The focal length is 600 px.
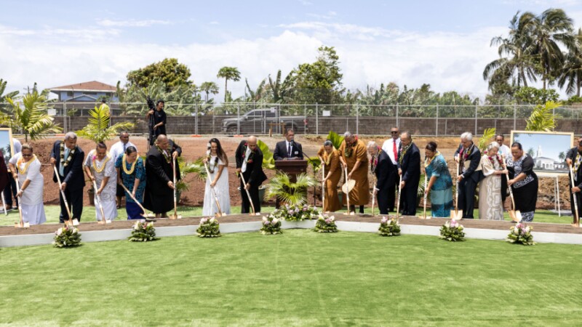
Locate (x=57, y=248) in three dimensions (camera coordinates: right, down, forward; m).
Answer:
(-3.30, 1.21, 8.52)

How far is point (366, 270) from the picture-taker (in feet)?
23.3

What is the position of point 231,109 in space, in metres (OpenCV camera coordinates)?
(-2.81, -2.57, 28.48)

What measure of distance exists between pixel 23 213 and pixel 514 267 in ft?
27.2

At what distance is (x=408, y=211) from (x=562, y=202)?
567cm

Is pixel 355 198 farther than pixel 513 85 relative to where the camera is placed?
No

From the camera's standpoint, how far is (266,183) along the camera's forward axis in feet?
50.2

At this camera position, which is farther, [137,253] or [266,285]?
[137,253]

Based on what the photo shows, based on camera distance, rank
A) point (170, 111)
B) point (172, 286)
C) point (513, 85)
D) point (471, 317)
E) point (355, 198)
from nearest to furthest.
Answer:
point (471, 317)
point (172, 286)
point (355, 198)
point (170, 111)
point (513, 85)

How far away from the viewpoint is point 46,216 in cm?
1253

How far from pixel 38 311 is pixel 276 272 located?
2.63 meters

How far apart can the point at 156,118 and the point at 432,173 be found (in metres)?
7.20

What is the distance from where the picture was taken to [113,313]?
555 centimetres

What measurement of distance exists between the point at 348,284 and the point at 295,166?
6155mm

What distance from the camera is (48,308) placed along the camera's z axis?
5703 millimetres

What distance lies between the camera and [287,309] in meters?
5.65

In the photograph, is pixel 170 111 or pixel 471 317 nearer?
pixel 471 317

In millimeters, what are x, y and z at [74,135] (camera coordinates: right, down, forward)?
(-3771, -488, 10484)

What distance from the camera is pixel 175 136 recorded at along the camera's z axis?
90.1 ft

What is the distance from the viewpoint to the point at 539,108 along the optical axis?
16453 millimetres

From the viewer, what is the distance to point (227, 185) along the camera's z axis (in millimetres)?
11602

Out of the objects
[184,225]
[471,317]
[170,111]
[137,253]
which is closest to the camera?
[471,317]

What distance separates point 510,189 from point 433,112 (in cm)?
1959
